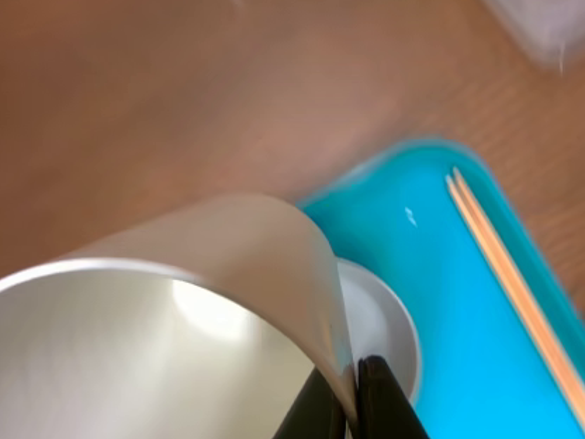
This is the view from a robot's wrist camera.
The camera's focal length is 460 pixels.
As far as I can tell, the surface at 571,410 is 0.29 metres from the camera.
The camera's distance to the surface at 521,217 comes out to 0.30 metres.
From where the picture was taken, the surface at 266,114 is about 0.32 metres away.
